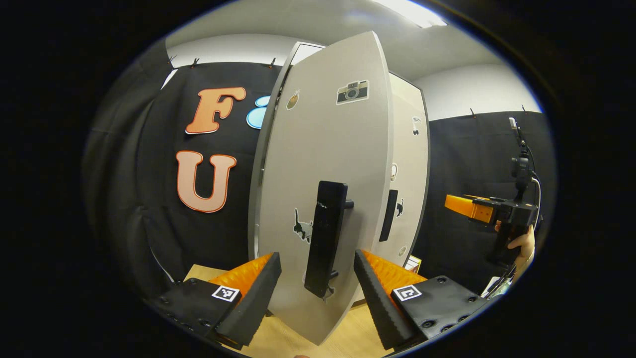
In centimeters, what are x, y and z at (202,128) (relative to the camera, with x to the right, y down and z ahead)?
(-52.1, -27.0, 54.8)

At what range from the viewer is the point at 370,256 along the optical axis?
0.411 ft

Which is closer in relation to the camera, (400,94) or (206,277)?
(400,94)

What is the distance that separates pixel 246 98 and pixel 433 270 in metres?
1.778

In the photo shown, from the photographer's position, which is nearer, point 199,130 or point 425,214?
point 199,130

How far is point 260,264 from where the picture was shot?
0.111m

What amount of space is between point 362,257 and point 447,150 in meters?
1.415

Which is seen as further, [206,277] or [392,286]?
[206,277]

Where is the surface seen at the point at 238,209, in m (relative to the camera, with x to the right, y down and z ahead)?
(-0.356, 0.146, 0.644)

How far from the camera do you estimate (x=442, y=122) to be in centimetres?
104.7

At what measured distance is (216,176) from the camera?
592mm

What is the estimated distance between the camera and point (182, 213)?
531mm

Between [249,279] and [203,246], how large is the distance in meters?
0.769

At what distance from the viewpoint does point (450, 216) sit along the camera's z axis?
86.5 centimetres

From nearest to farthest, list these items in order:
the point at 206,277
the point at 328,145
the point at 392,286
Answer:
the point at 392,286 < the point at 328,145 < the point at 206,277

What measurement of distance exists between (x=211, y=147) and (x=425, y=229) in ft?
5.017

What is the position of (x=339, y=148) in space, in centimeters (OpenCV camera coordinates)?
(2.9, -4.7, 20.2)

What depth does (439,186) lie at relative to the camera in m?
1.003

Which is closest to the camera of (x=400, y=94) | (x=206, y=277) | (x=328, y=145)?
(x=328, y=145)

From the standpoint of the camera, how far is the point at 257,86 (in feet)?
2.085

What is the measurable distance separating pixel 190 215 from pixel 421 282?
819mm

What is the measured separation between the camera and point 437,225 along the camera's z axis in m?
0.937

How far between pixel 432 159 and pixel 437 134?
0.294m
